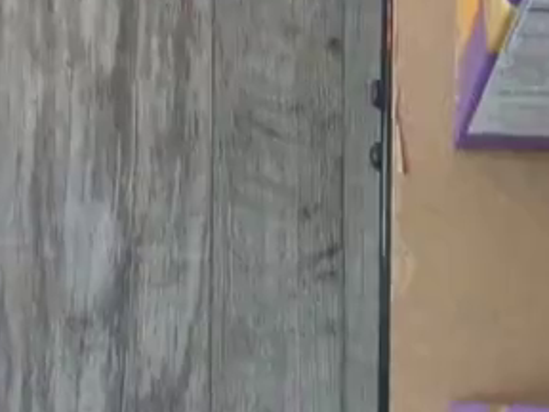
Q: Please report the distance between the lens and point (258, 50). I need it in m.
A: 0.424m.
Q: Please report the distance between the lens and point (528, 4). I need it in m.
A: 0.215m.
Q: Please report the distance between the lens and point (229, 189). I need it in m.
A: 0.417m.
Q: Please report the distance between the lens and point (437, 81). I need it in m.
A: 0.348m.
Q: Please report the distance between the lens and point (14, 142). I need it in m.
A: 0.424m.
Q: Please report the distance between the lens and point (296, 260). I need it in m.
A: 0.411m.
